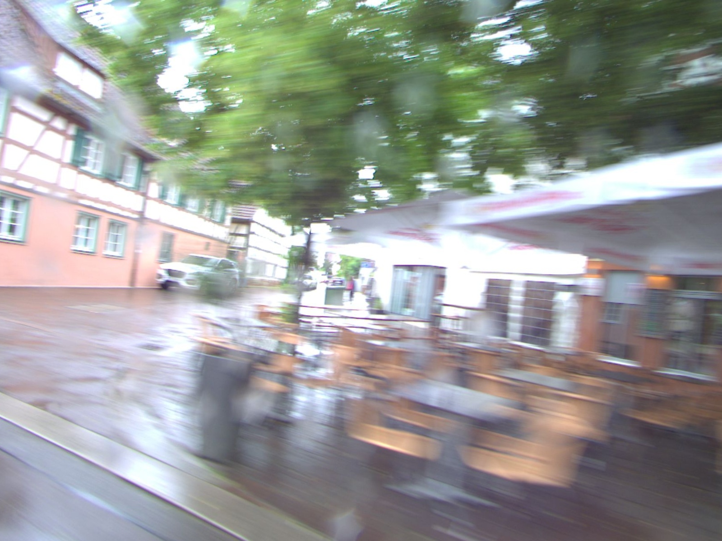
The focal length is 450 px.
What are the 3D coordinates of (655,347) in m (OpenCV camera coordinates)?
(5.98, 1.51, 9.04)

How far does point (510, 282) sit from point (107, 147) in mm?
14529

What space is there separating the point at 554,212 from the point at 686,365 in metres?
7.23

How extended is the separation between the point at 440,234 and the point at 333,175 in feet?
18.1

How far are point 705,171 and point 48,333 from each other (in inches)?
344

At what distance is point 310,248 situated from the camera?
7736mm

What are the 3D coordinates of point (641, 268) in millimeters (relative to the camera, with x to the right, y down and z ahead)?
(4082, -33, 6501)

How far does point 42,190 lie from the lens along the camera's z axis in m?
13.1

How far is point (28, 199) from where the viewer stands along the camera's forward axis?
12602mm

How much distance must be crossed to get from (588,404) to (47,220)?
15.5 metres

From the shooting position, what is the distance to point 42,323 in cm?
809

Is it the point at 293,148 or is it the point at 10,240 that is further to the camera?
the point at 10,240

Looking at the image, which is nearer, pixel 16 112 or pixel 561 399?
pixel 561 399

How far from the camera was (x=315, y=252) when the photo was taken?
7928 mm

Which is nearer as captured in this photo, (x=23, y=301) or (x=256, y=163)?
(x=256, y=163)

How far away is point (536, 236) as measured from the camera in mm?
5550

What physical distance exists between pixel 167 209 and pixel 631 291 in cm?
1729

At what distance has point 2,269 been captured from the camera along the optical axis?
11974 millimetres

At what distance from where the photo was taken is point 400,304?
19.2 meters

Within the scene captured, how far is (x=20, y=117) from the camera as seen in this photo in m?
12.1

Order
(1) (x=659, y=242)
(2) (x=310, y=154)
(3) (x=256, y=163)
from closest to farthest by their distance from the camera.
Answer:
(3) (x=256, y=163), (2) (x=310, y=154), (1) (x=659, y=242)

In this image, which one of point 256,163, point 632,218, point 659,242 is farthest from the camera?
point 659,242

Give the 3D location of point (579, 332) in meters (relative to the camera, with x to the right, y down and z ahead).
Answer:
(5.17, 1.42, 10.51)
